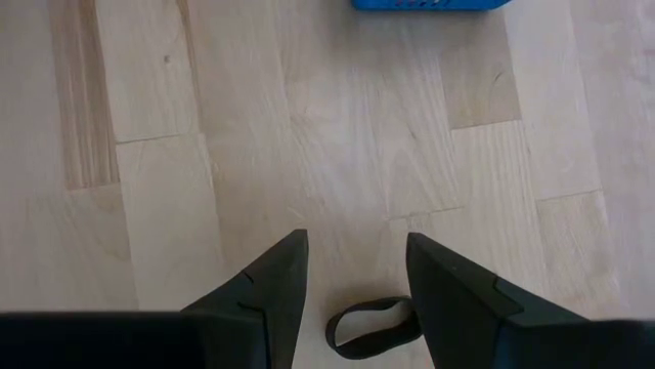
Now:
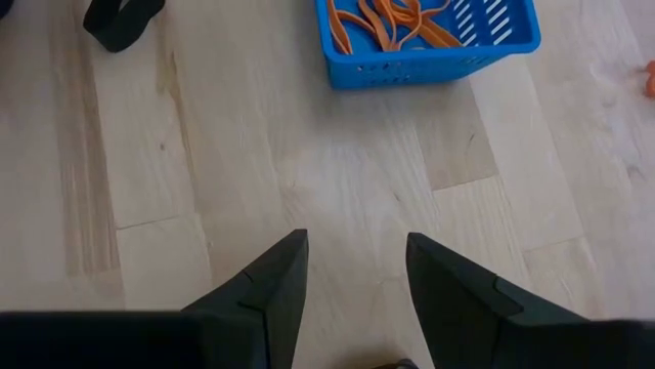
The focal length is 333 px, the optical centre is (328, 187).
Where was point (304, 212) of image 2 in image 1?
[315, 142]
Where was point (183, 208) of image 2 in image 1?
[187, 127]
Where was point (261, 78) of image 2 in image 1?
out of view
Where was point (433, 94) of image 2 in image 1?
[462, 25]
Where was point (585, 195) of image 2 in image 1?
[609, 148]
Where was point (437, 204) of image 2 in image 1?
[454, 144]
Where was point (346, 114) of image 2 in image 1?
[366, 39]
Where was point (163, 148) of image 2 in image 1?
[167, 60]
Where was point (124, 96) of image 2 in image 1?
out of view
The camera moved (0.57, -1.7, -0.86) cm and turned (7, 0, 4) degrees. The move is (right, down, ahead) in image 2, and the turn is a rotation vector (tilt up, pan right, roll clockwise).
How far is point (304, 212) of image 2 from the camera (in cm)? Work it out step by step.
Same point in image 1: (315, 142)
Lens distortion: small
Corrected for the turn = (315, 142) rotated by (-7, 0, -4) degrees = (313, 184)
Disparity in y = 184 − 212 = -28 px
Pixels from centre = 184 − 187 = -3 px
Depth = (focal length × move down − pixels from centre × move ahead) ÷ disparity = (333 × (-1.7) − (-3) × (-0.86)) ÷ (-28) = (-566.1 − 2.58) ÷ (-28) = -568.68 ÷ (-28) = 20.3 cm
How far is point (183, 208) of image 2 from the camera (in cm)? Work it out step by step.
Same point in image 1: (187, 127)
Lens distortion: small
Corrected for the turn = (187, 127) rotated by (-7, 0, -4) degrees = (186, 178)
Disparity in y = 178 − 208 = -30 px
Pixels from centre = 178 − 187 = -9 px
Depth = (focal length × move down − pixels from centre × move ahead) ÷ disparity = (333 × (-1.7) − (-9) × (-0.86)) ÷ (-30) = (-566.1 − 7.74) ÷ (-30) = -573.84 ÷ (-30) = 19.1 cm
